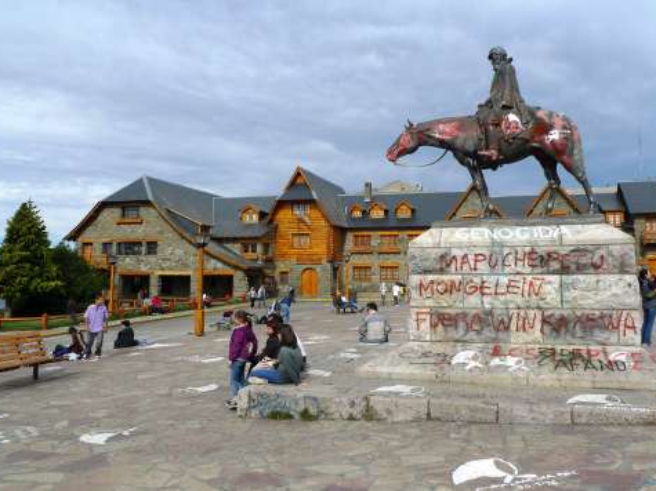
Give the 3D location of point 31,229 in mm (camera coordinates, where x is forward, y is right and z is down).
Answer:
(30204, -17689, -946)

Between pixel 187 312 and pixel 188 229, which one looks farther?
pixel 188 229

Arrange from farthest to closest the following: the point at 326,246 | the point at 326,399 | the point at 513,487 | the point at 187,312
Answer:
the point at 326,246 > the point at 187,312 > the point at 326,399 > the point at 513,487

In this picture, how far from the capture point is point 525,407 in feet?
17.9

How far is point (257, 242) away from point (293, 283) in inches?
185

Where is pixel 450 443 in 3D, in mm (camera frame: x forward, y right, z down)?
(4985, 1261, 2032)

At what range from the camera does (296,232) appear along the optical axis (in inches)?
1680

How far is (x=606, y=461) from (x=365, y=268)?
3951 cm

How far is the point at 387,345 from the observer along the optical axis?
12.2 meters

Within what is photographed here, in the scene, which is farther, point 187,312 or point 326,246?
point 326,246

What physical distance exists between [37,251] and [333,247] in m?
21.5

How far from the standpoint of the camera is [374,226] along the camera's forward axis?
43633 millimetres

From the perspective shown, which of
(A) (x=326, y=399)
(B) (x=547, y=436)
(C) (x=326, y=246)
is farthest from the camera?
(C) (x=326, y=246)

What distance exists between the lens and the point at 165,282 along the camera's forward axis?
42.6 m

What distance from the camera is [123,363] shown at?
1193cm

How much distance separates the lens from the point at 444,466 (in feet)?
14.4

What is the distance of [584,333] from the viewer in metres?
6.70

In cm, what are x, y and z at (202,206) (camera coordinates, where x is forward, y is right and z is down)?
(4755, -1196, -375)

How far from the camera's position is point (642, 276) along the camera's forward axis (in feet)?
34.1

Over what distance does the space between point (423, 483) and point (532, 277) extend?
399 centimetres

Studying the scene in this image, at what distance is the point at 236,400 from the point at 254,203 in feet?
140

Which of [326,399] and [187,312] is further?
[187,312]

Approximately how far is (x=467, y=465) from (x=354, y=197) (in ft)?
144
